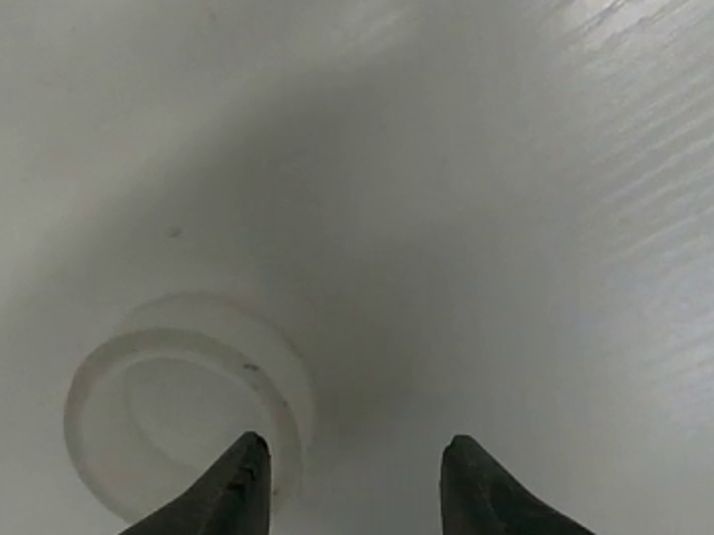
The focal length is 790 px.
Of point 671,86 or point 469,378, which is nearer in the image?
point 671,86

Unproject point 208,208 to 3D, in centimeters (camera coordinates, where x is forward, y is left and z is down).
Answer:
(16.2, 3.0, -1.2)

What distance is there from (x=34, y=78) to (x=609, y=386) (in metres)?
0.132

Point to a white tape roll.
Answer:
(192, 398)

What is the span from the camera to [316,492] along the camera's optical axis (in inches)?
7.05

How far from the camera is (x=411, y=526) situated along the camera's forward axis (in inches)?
7.03

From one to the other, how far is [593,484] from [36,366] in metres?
0.128

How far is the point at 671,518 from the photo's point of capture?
6.67 inches

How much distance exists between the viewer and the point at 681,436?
164 millimetres

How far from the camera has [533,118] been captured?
0.148 meters

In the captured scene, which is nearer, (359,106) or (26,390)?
(359,106)

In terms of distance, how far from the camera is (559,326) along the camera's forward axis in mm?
160

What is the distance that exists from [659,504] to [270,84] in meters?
0.122

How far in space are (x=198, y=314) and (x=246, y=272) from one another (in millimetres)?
15

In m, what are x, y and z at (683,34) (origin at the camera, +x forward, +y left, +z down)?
(0.141, -0.058, -0.041)

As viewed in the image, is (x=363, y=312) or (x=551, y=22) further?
(x=363, y=312)

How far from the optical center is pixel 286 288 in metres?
0.165

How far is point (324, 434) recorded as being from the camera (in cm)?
17.4
